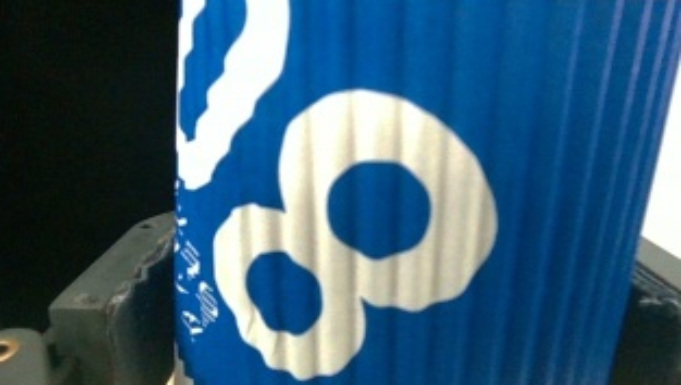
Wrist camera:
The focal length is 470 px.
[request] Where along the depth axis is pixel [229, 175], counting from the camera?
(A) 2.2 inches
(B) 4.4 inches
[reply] A
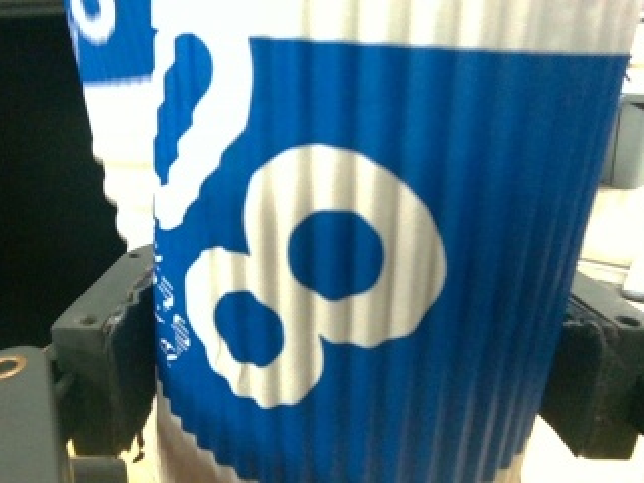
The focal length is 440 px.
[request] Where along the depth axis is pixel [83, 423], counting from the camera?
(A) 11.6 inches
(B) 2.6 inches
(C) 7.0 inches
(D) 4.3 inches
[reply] B
